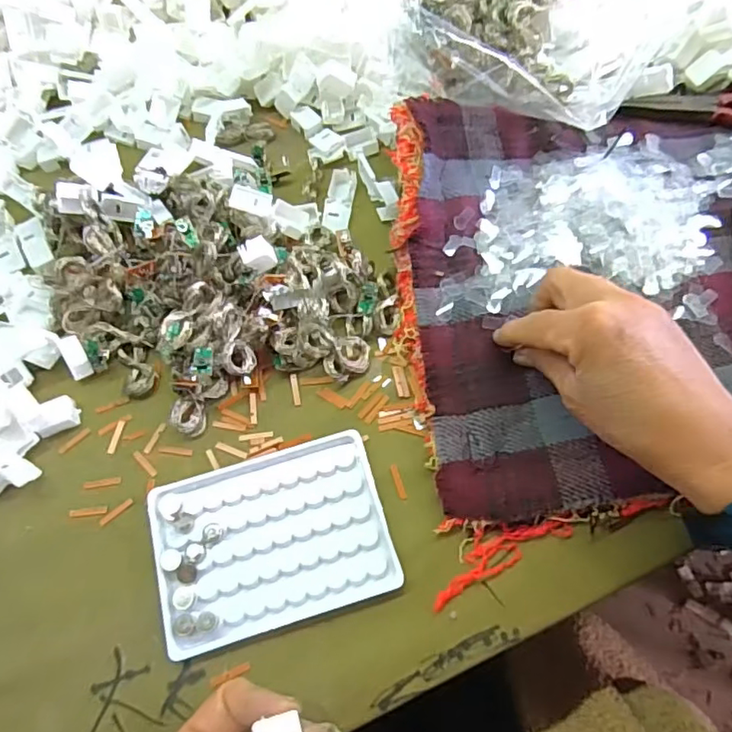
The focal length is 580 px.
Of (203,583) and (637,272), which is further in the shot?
(637,272)

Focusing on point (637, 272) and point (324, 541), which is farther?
point (637, 272)

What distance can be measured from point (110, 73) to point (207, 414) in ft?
1.012

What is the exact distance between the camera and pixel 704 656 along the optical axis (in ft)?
3.153

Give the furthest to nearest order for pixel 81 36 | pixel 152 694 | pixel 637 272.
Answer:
pixel 81 36
pixel 637 272
pixel 152 694

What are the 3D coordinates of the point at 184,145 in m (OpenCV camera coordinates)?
(-0.142, -0.173, 0.453)

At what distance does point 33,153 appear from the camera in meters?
0.457

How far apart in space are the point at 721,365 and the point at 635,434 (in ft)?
0.387

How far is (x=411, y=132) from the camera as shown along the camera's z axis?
0.381 m

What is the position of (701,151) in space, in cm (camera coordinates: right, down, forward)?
(24.3, -15.6, 41.9)

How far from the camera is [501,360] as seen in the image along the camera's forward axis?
35.9 centimetres

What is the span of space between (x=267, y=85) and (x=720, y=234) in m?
0.358

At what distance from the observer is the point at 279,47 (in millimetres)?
453

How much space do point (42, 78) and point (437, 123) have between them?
1.079 feet

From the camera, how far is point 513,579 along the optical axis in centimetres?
31.7

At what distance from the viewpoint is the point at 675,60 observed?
0.446 meters

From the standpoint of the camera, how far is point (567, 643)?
1.343 feet

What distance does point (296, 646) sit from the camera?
30.8cm

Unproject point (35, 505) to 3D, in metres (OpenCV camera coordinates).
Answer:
(-0.198, 0.083, 0.346)

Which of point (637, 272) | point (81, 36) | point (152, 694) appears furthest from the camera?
point (81, 36)

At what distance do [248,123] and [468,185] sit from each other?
0.644 ft

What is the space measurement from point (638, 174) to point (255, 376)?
0.980 ft
